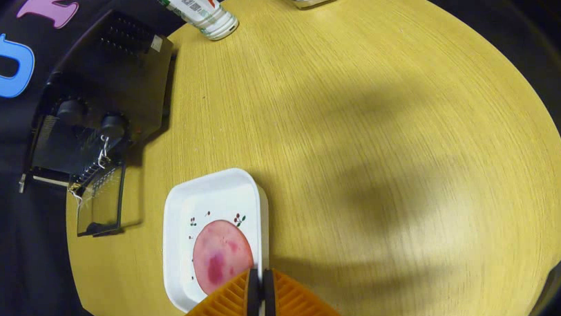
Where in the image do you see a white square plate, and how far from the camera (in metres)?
[211,198], 0.207 metres

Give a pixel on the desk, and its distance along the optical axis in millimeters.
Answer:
(403, 150), 163 millimeters

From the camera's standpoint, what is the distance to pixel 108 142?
0.269 metres

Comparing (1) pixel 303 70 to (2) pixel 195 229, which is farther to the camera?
(1) pixel 303 70

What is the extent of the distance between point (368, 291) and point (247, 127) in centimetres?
21.3

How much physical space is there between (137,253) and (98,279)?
0.266m

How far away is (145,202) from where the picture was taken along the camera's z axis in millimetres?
289

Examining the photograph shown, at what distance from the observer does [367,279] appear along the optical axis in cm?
14.1

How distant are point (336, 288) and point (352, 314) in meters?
0.032

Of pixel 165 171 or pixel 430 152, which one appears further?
pixel 165 171

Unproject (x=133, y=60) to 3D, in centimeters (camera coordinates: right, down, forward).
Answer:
(-21.4, -17.7, 25.8)

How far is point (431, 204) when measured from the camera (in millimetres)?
140

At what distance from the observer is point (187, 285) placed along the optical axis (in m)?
0.181

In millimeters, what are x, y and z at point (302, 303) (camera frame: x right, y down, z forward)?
(13, 84, 92)

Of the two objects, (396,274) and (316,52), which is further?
(316,52)

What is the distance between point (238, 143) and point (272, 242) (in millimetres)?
121

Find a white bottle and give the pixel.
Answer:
(192, 5)

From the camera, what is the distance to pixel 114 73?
8.67 inches

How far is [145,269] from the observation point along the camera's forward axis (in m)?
0.252

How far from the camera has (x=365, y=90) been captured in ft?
0.635
